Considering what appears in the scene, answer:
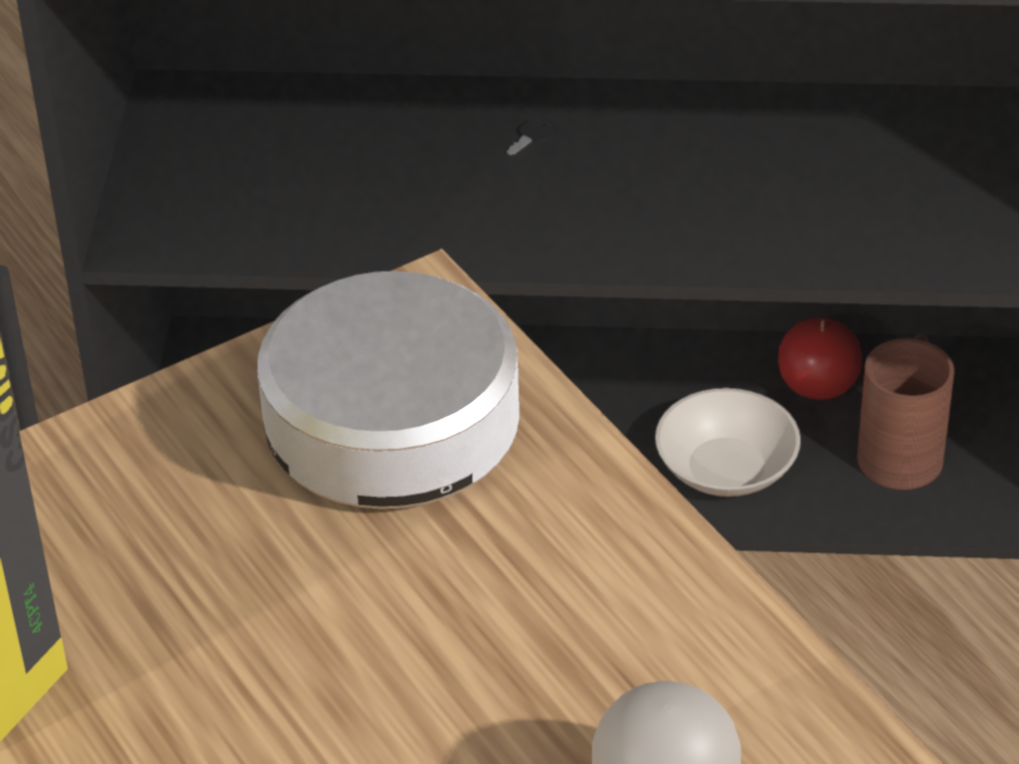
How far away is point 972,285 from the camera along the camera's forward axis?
188.5 centimetres

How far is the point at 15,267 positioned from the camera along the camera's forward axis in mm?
2326

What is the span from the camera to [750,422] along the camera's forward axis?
213.3 centimetres

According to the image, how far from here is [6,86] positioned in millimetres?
2511

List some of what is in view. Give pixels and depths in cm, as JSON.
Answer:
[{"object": "can", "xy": [389, 389], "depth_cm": 88.2}]

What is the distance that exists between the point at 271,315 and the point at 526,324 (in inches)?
8.26

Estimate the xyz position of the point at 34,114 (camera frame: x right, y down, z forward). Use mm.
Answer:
(-428, -241, 2479)

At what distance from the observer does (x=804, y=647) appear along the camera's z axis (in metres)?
0.845

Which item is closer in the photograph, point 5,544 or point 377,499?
point 5,544

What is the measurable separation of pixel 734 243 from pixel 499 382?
41.52 inches

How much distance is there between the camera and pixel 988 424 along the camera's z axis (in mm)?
2145

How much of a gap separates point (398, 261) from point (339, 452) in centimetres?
105.1

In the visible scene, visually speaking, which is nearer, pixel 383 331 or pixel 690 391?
pixel 383 331

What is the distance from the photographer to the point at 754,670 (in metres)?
0.839

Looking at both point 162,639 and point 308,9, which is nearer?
point 162,639

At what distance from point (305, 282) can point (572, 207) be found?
0.199 meters

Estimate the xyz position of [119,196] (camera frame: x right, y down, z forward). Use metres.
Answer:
(-0.280, -0.133, 1.977)

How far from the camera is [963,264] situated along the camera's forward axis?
1.901m
